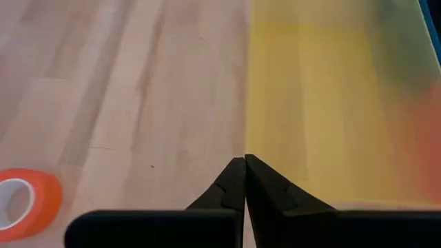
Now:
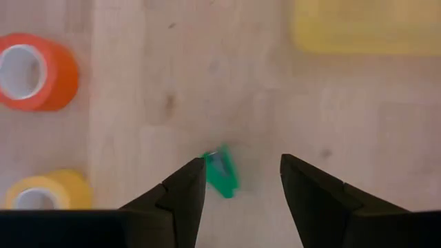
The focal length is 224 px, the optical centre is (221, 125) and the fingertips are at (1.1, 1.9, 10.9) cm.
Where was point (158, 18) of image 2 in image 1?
[141, 160]
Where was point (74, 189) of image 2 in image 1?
out of view
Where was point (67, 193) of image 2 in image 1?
out of view
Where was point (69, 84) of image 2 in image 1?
[50, 211]
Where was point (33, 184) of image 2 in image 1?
out of view
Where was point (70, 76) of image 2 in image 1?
[53, 204]
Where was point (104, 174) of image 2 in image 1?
out of view
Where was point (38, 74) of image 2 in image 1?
[25, 207]
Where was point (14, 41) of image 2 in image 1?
[9, 175]
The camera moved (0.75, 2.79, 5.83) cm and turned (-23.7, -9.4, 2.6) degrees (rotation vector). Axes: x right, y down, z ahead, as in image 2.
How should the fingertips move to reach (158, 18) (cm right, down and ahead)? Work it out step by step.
In image 1: (141, 160)
Lens distortion: small
With the camera's turn undone = (141, 160) rotated by (23.7, 9.4, -2.6) degrees = (179, 69)
Disparity in y = 69 − 18 = 51 px
Pixels from centre = 69 − 125 = -56 px
Depth = (focal length × move down − pixels from centre × move ahead) / disparity = (224 × 2.79 − (-56) × 5.83) / 51 = (624.96 − (-326.48)) / 51 = 951.44 / 51 = 18.7 cm
Right of the camera = (x − centre x) × depth / focal length = (158 − 221) × 18.7 / 224 = -5.3 cm
Down from the camera = (y − centre y) × depth / focal length = (18 − 125) × 18.7 / 224 = -8.9 cm
Offset = (right, down, depth) − fingertips = (-5.3, -8.9, 18.7) − (1.1, 1.9, 10.9) = (-6.4, -10.8, 7.8) cm
Between the fingers? no
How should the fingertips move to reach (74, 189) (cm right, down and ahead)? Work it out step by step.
In image 1: out of view, so can't triangulate
Depth ≈ 18.3 cm
Right of the camera ≈ -12.2 cm
Down from the camera ≈ 5.3 cm
Offset = (right, down, depth) − fingertips = (-12.2, 5.3, 18.3) − (1.1, 1.9, 10.9) = (-13.3, 3.4, 7.4) cm
Between the fingers? no
